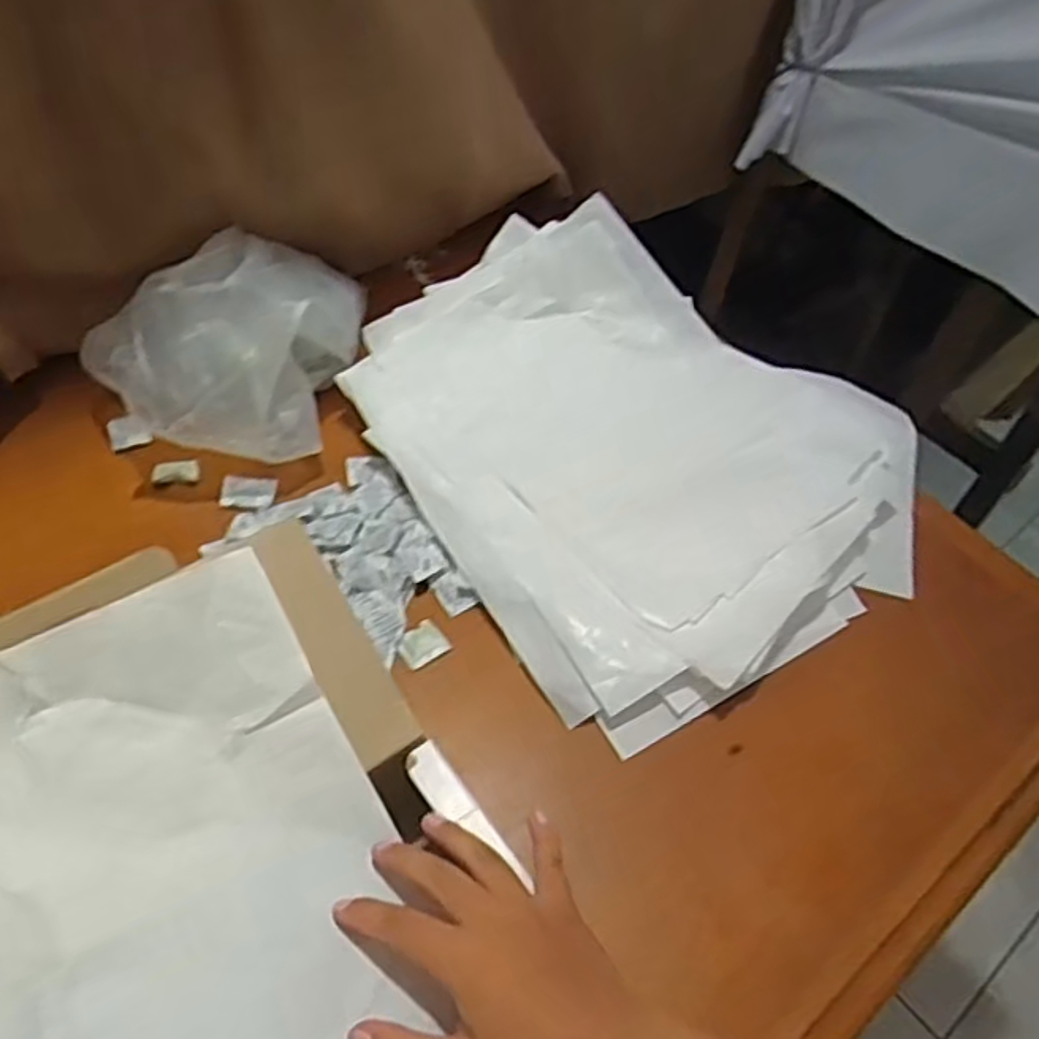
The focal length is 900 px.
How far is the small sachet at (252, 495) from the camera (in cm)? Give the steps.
Endpoints: (220, 491), (276, 495)
Real size ≈ 4.5 cm
Size in pixels = √((276 − 220)² + (495 − 491)²) = 56 px
Distance from the camera = focal length × real size ÷ size in pixels = 900 × 4.5 ÷ 56 = 72.3 cm
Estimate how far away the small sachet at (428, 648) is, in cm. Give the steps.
Endpoints: (401, 659), (442, 631)
Real size ≈ 3.6 cm
Size in pixels = √((442 − 401)² + (659 − 631)²) = 50 px
Distance from the camera = focal length × real size ÷ size in pixels = 900 × 3.6 ÷ 50 = 64.8 cm
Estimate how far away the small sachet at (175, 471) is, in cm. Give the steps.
Endpoints: (150, 474), (200, 471)
Real size ≈ 4.0 cm
Size in pixels = √((200 − 150)² + (474 − 471)²) = 50 px
Distance from the camera = focal length × real size ÷ size in pixels = 900 × 4.0 ÷ 50 = 72.0 cm
